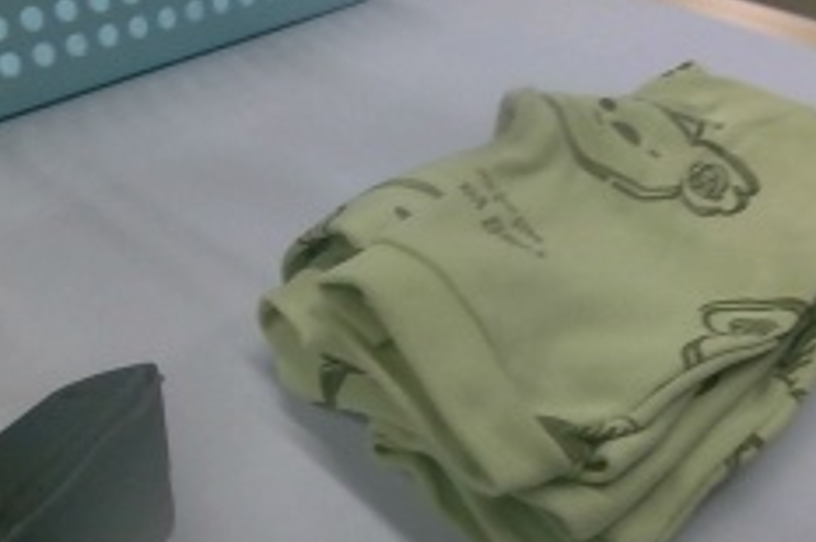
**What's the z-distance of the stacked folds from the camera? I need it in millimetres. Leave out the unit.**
191

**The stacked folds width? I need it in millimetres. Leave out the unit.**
119

